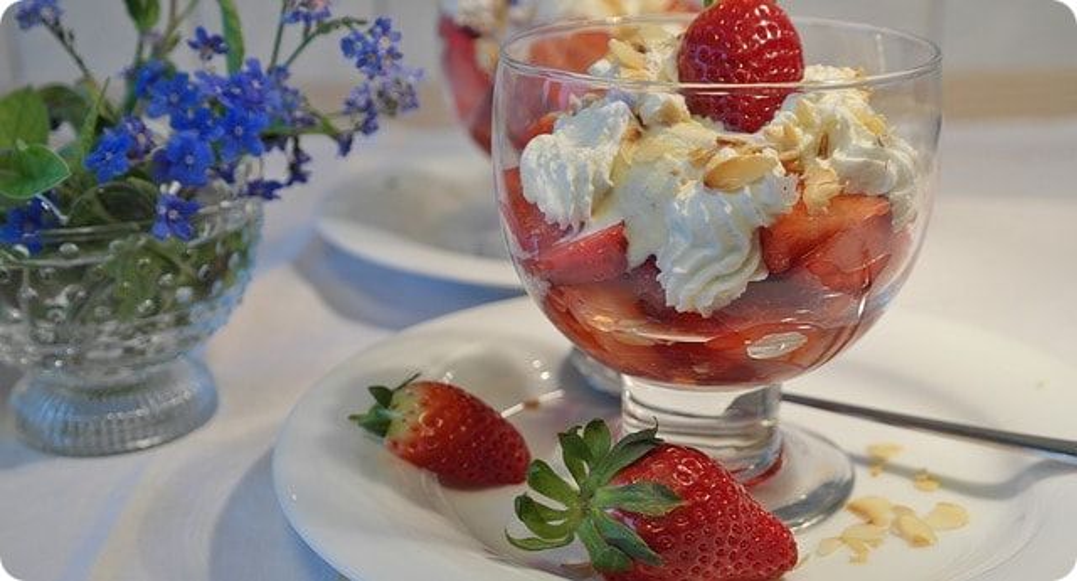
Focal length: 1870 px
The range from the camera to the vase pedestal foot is 487 mm.
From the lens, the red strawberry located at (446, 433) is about 448 mm away.
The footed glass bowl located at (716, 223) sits 403 mm from the camera.
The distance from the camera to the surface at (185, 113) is 467 mm.
